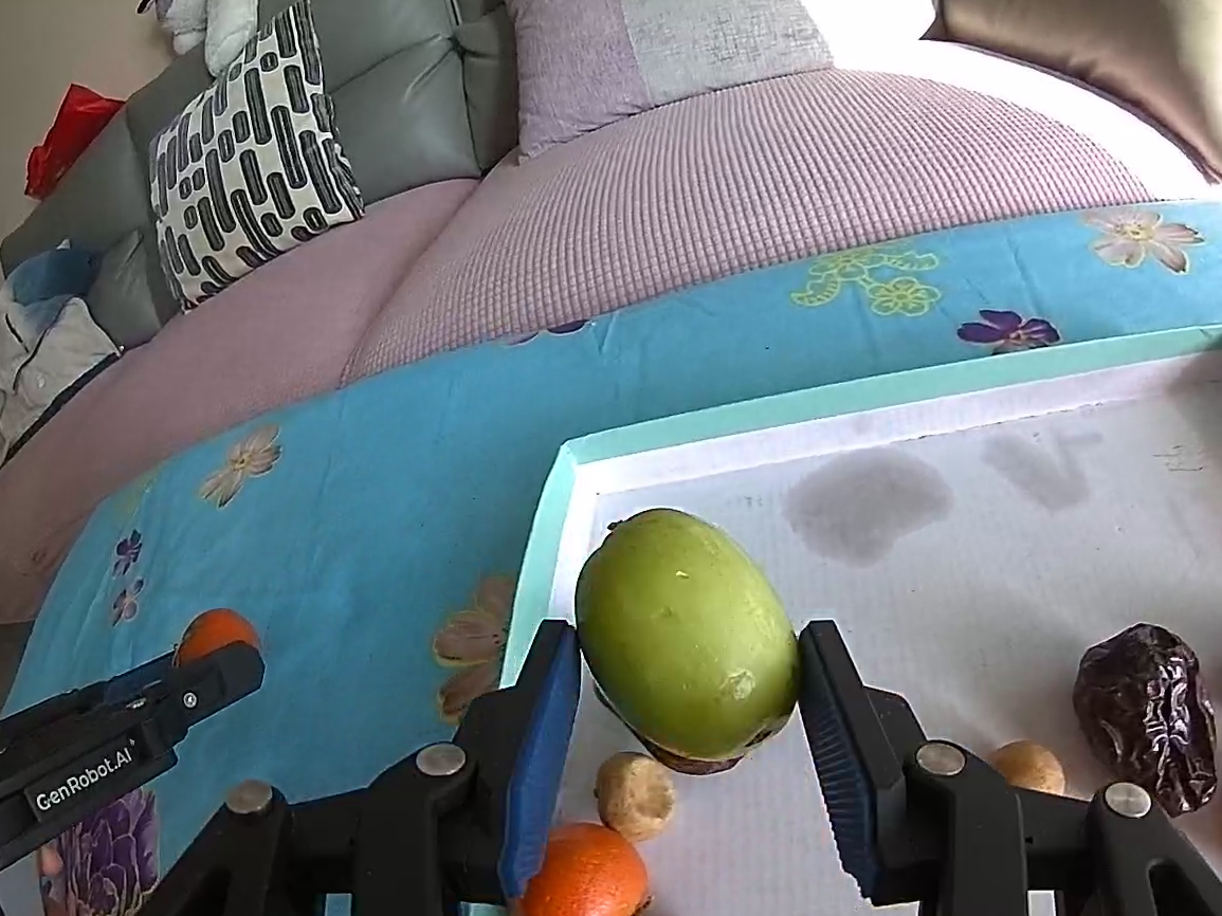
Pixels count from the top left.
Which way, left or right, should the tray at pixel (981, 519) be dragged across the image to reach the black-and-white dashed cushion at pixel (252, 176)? Left
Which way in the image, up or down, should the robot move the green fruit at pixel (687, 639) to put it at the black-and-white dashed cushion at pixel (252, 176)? Up
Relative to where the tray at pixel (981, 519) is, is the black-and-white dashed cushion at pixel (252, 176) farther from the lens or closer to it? Farther
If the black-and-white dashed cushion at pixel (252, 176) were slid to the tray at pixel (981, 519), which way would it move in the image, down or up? Down
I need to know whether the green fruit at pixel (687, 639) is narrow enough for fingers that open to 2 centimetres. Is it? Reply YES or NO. NO
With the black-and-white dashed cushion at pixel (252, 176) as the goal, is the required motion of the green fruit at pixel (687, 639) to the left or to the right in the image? Left
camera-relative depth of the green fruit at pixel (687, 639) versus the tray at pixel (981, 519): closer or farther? Closer
